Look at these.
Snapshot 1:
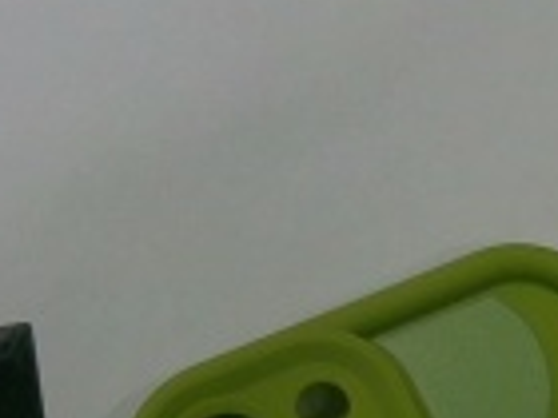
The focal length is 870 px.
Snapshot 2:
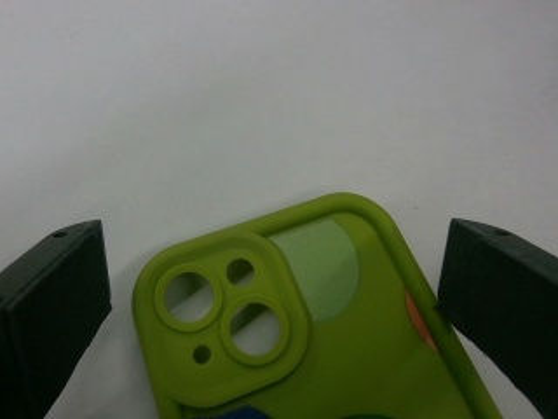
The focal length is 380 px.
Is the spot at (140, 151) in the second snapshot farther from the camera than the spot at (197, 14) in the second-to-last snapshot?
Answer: No
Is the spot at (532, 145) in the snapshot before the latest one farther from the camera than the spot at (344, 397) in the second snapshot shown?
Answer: Yes
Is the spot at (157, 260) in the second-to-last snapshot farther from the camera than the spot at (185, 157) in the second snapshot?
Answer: Yes
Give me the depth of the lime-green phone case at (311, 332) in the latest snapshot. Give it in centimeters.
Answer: ~9.6 centimeters
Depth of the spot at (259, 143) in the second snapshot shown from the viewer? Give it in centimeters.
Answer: ~12.8 centimeters
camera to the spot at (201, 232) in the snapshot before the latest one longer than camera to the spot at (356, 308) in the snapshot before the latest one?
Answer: Yes
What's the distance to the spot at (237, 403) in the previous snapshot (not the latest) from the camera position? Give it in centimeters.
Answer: ~11.7 centimeters
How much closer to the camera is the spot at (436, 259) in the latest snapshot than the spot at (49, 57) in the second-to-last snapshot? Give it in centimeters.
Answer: 4.8 centimeters
